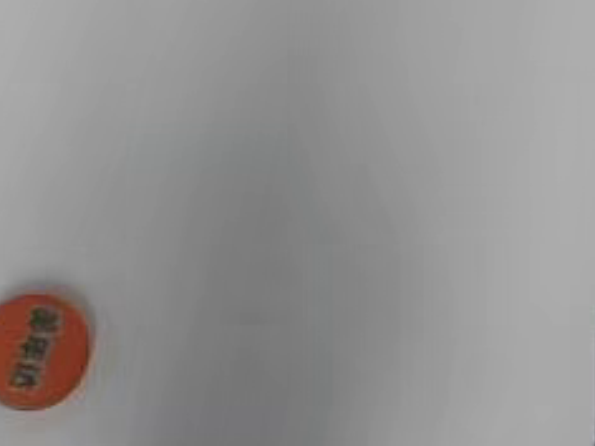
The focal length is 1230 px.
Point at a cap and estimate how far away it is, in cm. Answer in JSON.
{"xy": [34, 346], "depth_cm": 29.7}
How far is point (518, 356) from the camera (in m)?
0.333
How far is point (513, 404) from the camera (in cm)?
33.0
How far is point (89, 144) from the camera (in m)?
0.322
